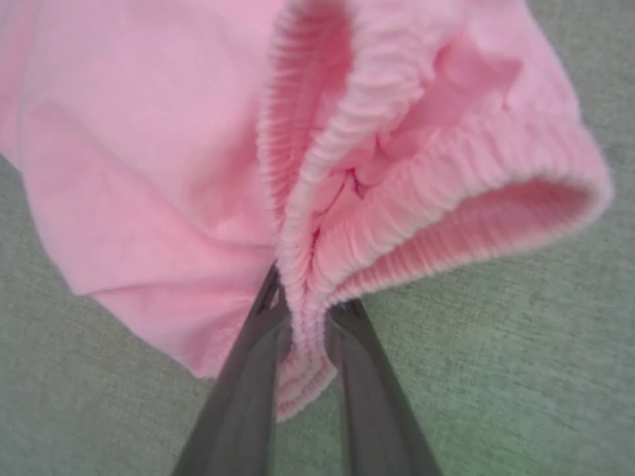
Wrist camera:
Depth ordering question: the point at (x=87, y=355) in front of the point at (x=427, y=371) relative to the camera?
A) Yes B) No
=> B
distance the point at (x=559, y=261) and the point at (x=567, y=330)
A) 6 cm B) 3 cm C) 2 cm
=> C
How far away does the point at (x=458, y=447) sit from the point where this was shot?
A) 19 cm B) 9 cm C) 41 cm
=> B
How far does the point at (x=559, y=261) lie from the point of view of this shot?
A) 5 cm B) 9 cm
=> B
